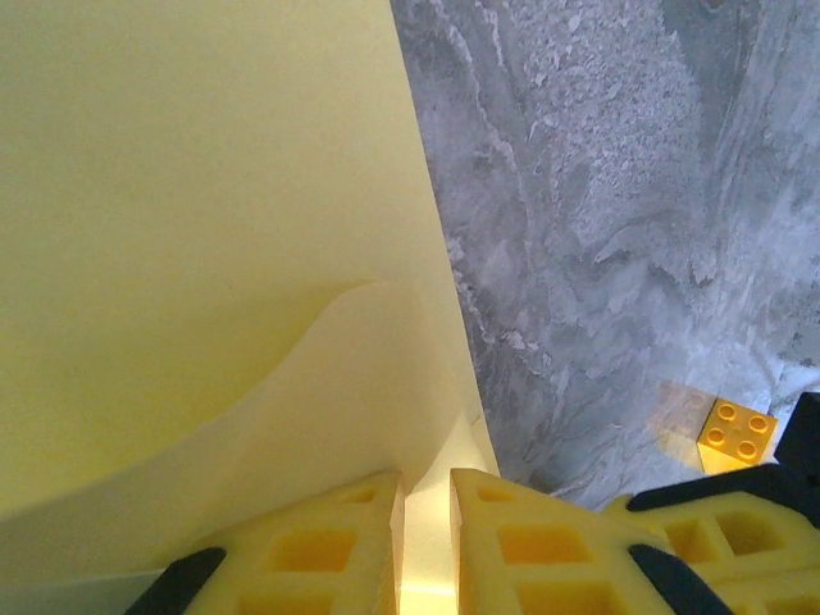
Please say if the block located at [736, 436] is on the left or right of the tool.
Right for the block located at [736, 436].
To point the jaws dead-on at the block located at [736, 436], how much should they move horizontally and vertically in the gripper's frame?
Move the gripper 7.1 in right and 4.7 in down.
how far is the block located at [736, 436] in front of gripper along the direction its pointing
6.3 in along the approach axis.
